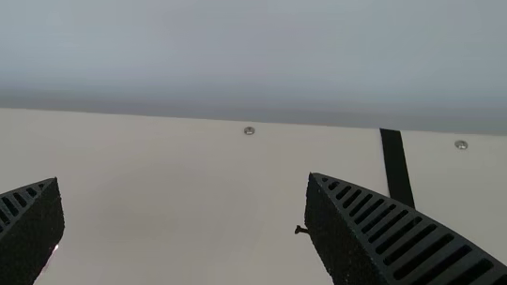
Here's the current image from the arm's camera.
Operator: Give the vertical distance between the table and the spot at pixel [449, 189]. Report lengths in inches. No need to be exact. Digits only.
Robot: 0
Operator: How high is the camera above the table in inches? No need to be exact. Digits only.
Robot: 14
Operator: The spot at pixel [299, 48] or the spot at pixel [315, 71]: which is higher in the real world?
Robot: spot at pixel [299, 48]
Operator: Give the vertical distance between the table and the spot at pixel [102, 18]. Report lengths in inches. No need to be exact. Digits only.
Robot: 5
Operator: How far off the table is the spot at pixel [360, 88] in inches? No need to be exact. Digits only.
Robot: 1
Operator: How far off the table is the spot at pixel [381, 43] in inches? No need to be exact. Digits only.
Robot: 3
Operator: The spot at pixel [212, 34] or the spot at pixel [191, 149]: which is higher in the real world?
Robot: spot at pixel [212, 34]
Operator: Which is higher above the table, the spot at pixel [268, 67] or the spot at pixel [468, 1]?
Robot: spot at pixel [468, 1]
